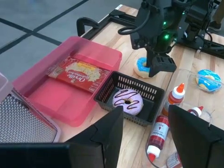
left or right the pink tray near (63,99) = Left.
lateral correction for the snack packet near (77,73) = Left 18.4 cm.
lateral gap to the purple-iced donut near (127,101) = Left 2.8 cm.
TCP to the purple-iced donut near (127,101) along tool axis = 27.7 cm.
